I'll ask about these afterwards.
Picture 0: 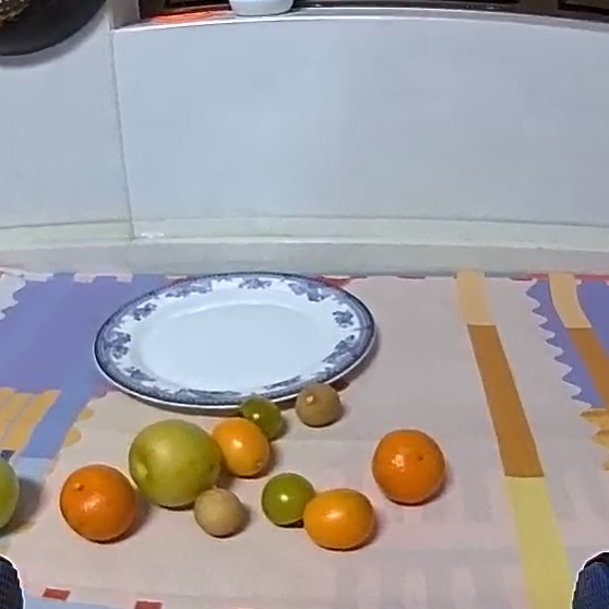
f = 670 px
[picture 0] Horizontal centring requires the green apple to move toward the right.
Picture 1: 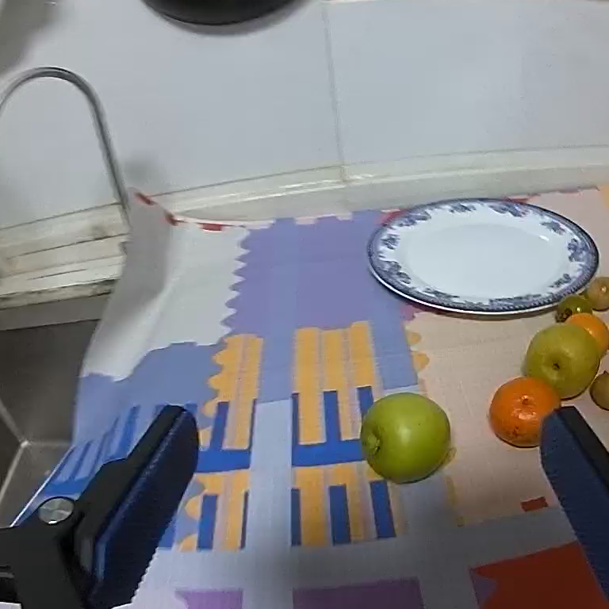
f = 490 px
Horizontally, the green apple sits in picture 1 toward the right.
